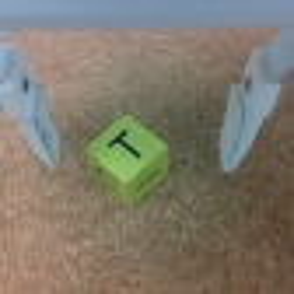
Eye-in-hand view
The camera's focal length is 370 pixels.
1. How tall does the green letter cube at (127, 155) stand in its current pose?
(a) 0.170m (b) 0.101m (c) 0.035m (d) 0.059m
c
